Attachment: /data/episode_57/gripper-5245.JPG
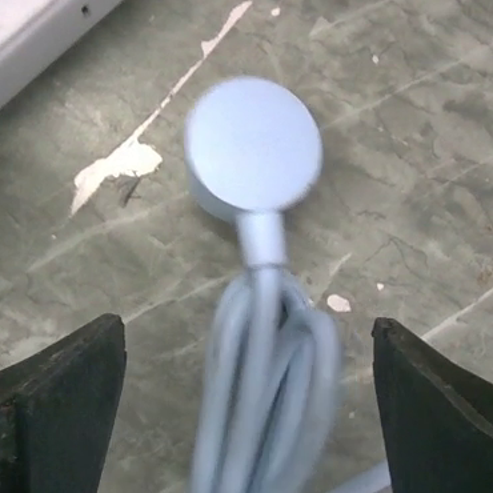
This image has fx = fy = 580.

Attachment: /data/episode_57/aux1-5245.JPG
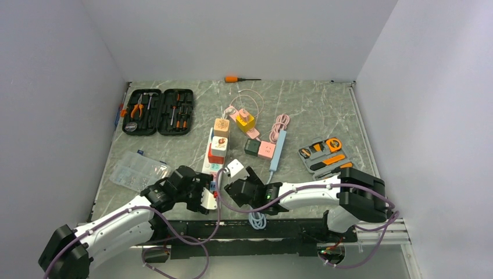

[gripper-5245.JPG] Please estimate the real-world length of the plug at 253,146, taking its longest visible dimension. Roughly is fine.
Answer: I'd guess 49 mm.
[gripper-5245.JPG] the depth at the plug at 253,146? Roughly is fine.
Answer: Roughly 150 mm from the viewpoint.
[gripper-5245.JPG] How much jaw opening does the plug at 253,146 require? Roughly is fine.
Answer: That'd be about 34 mm.
